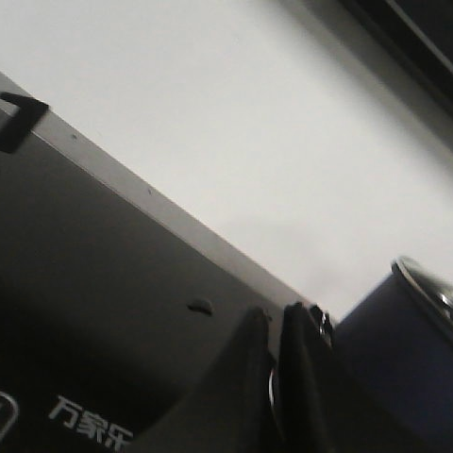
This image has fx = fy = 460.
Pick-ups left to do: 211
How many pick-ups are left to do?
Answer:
There are 211 pick-ups left to do.
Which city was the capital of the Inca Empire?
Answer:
Cusco
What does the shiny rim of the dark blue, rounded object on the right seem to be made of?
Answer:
Shiny metal
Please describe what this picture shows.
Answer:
A tilted, dim view shows a dark panel with white Chinese lettering against a pale wall, with dark gripper fingers at the bottom and a dark blue rounded object with a shiny rim on the right.
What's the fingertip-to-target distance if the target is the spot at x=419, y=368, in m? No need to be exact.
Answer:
approximately 0.22 metres
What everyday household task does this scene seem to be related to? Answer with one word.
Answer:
Cooking
